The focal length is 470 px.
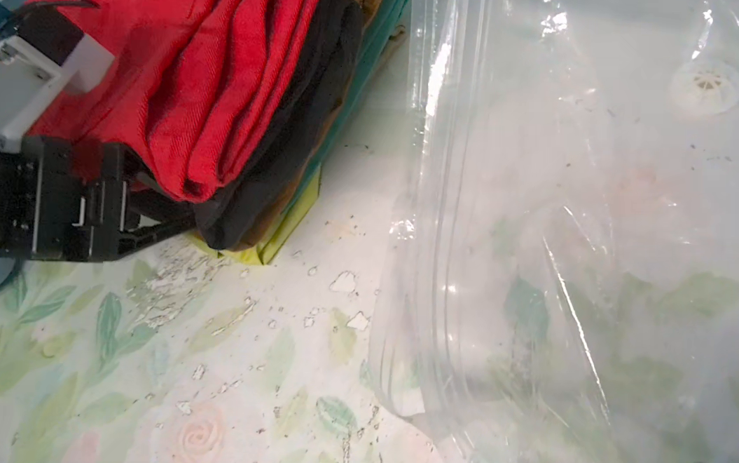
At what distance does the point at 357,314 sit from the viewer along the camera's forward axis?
0.372 metres

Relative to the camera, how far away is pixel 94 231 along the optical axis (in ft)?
1.078

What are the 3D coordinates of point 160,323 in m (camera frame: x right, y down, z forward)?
(-0.168, 0.072, 0.445)

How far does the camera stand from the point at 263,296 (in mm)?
415

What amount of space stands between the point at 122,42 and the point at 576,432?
1.285 ft

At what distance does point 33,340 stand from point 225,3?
34.1 centimetres

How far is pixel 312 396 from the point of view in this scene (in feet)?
1.170

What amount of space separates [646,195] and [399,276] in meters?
0.196

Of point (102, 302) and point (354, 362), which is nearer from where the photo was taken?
point (354, 362)

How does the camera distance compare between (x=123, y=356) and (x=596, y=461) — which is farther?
(x=123, y=356)

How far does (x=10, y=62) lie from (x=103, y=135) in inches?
2.42

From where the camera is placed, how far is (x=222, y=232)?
0.372 m

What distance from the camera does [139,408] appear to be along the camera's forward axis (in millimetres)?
412

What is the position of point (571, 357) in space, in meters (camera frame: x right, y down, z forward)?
(0.134, 0.078, 0.293)

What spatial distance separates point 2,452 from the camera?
44.5 cm

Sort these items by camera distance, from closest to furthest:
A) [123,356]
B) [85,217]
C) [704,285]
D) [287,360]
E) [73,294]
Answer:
[704,285]
[85,217]
[287,360]
[123,356]
[73,294]

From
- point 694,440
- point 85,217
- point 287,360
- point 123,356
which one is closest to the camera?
point 694,440

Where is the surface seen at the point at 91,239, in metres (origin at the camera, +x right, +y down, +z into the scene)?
(-0.162, 0.004, 0.328)

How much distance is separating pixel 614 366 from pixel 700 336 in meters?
0.057

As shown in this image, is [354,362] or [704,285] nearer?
[704,285]

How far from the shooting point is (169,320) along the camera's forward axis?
44.2 cm

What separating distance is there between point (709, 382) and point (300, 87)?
0.318 m

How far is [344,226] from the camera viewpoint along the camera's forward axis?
1.367 ft
